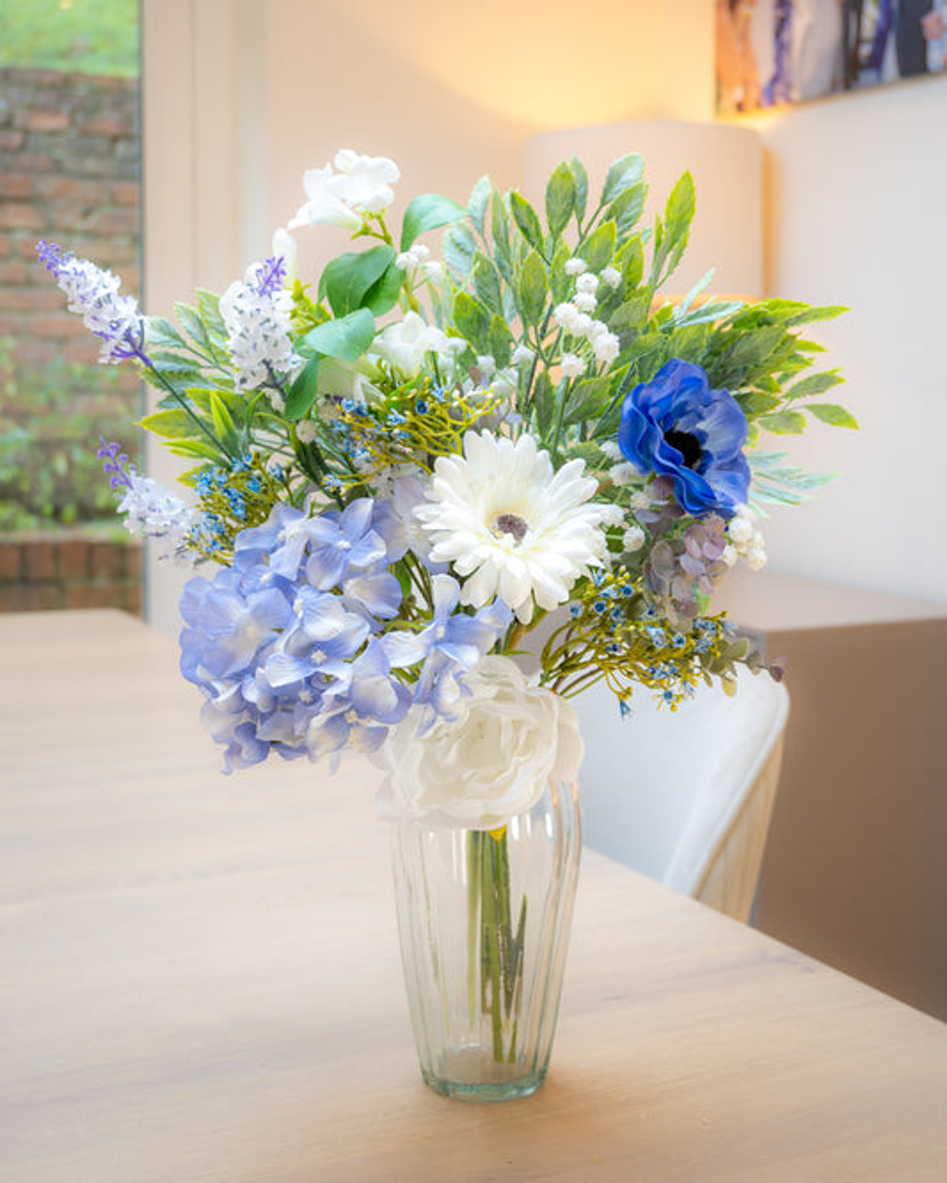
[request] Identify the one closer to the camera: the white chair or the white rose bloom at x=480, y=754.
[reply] The nearer one is the white rose bloom.
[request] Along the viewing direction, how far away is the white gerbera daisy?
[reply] Looks like 41.0 in.
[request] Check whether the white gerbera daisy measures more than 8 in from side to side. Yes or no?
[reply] no
